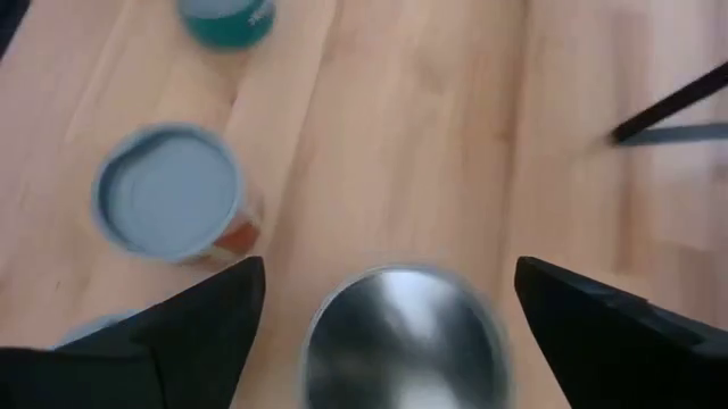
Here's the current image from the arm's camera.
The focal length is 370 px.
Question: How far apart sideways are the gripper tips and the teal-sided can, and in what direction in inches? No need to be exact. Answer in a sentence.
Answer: My estimate is 4 in to the left.

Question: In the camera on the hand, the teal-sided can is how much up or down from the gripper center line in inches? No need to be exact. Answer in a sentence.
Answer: You need 3 in up.

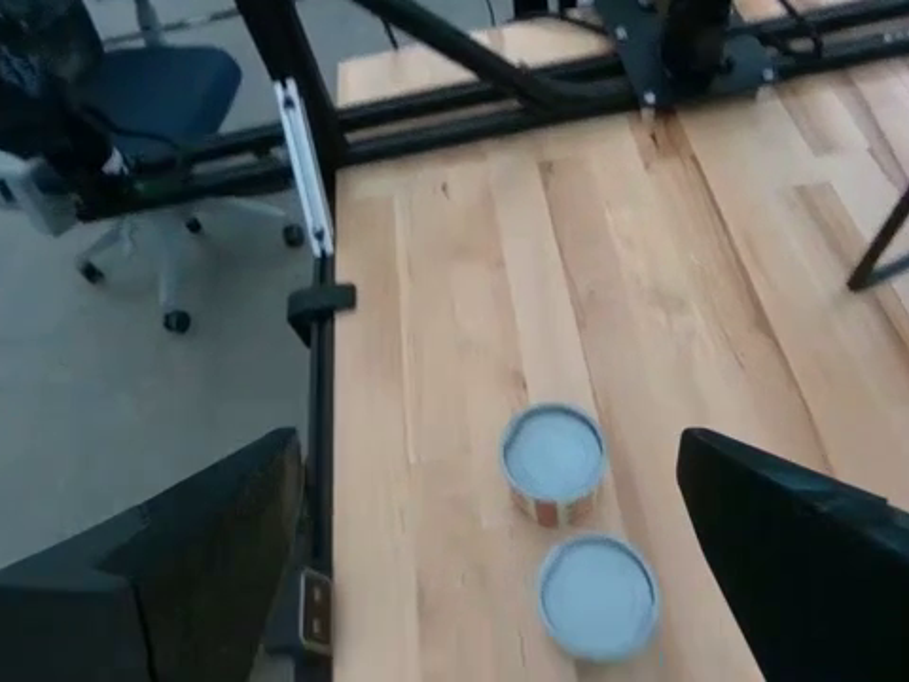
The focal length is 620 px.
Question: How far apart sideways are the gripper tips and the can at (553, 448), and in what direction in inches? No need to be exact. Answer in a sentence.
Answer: My estimate is 2 in to the right.

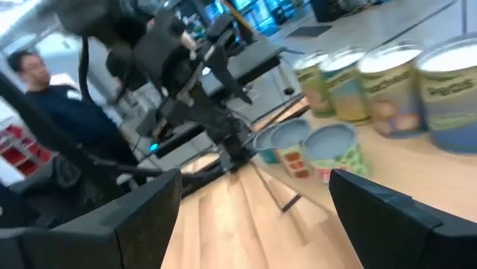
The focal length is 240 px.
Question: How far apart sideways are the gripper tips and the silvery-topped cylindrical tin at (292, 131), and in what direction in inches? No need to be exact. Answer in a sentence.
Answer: My estimate is 3 in to the right.

